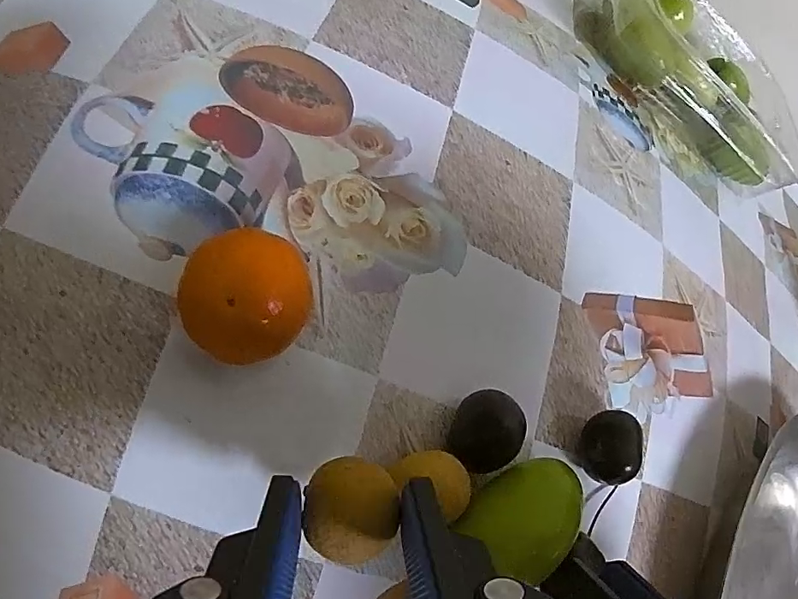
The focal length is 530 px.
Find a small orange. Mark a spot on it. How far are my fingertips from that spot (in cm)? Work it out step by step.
Where the fingertips would meet: at (343, 489), depth: about 13.1 cm
Small orange: at (242, 285), depth: about 13.1 cm
Ahead = object depth - fingertip depth = 13.1 - 13.1 = 0.0 cm
Right of the fingertips: about -2.6 cm
Down from the fingertips: about -5.2 cm
Straight-line distance = sqrt(ahead^2 + right^2 + down^2) = sqrt(0.0^2 + (-2.6)^2 + (-5.2)^2) = 5.8 cm
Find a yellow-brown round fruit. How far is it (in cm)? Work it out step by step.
Position in the image: (456, 489)
Opposite edges: (400, 459), (469, 500)
Span in pixels = sqrt((469 - 400)^2 + (500 - 459)^2) = 80 px
True span: about 2.4 cm
Depth = focal length * true span / span in pixels = 530 * 2.4 / 80 = 15.9 cm
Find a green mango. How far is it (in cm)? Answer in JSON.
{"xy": [528, 513], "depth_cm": 14.6}
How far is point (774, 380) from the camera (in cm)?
26.4
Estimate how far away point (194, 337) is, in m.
0.14
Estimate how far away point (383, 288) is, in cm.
17.7
